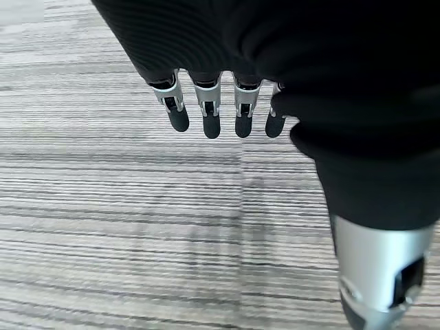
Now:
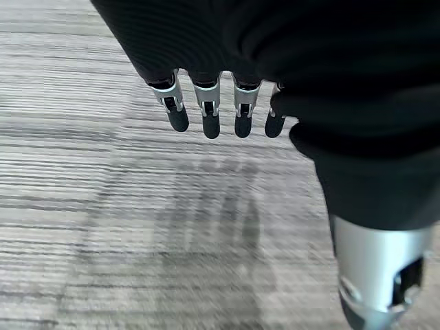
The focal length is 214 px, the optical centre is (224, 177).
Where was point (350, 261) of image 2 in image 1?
on the gripper
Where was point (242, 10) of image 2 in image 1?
on the gripper
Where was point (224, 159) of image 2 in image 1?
hidden
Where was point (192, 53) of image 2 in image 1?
on the gripper
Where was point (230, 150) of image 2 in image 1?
hidden
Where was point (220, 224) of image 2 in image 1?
hidden
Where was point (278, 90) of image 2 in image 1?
on the gripper
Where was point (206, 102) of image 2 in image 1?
on the gripper
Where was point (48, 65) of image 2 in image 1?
hidden
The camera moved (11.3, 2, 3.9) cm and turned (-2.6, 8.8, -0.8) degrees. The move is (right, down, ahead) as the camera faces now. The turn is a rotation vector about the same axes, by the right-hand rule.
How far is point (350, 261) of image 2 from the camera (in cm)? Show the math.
In image 1: it moves with the camera, so can't triangulate
Estimated depth ≈ 7.0 cm
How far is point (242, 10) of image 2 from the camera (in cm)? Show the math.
In image 1: it moves with the camera, so can't triangulate
Estimated depth ≈ 5.2 cm
